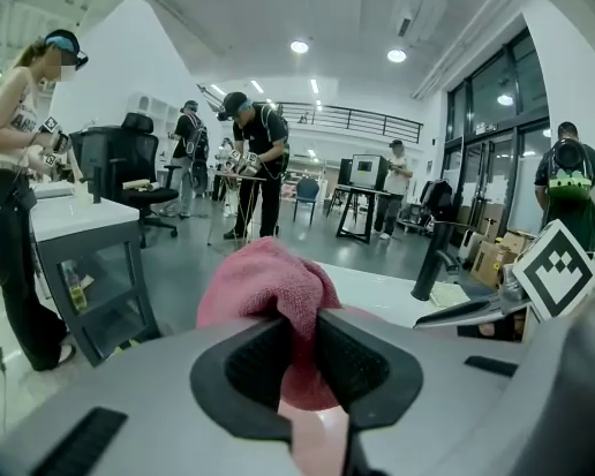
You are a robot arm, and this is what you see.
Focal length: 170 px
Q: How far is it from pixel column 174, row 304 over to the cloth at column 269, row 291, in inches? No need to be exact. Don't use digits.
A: Forty-two inches
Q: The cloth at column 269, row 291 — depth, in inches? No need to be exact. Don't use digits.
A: Four inches
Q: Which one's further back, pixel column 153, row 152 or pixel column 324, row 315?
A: Pixel column 153, row 152
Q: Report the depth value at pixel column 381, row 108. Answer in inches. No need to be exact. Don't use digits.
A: One hundred ninety-two inches
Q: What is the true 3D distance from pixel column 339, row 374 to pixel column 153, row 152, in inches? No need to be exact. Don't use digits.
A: Eighty-eight inches
